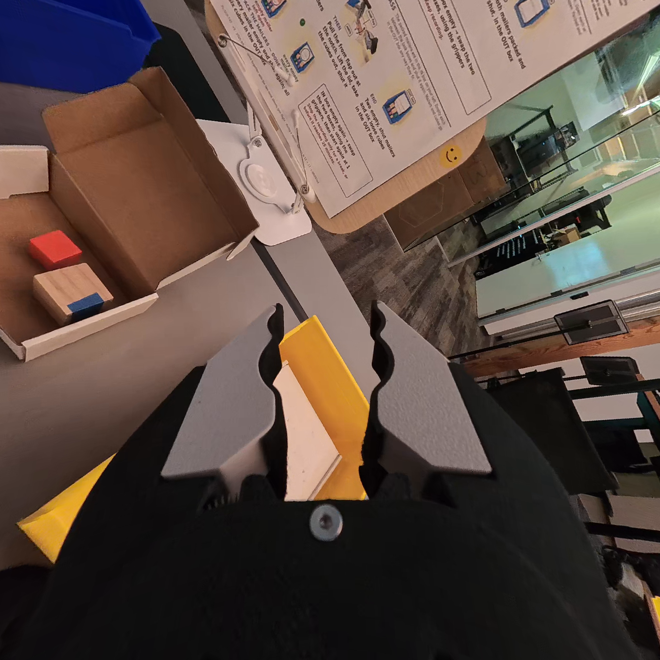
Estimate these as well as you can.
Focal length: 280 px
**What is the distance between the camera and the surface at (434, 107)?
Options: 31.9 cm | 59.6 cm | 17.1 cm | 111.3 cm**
31.9 cm

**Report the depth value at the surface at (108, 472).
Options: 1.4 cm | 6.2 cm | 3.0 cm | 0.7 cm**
6.2 cm

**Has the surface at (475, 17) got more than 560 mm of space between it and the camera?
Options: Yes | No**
No

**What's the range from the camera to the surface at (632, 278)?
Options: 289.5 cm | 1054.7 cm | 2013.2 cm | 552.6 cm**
289.5 cm

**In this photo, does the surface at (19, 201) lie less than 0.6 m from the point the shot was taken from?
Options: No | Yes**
Yes

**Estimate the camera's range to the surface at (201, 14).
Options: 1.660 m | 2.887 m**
1.660 m

